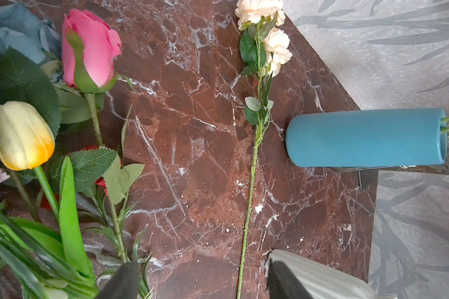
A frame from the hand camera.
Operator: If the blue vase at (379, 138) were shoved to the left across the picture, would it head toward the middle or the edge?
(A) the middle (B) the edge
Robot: (A)
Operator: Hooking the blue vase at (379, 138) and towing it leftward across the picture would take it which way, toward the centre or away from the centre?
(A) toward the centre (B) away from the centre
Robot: (A)
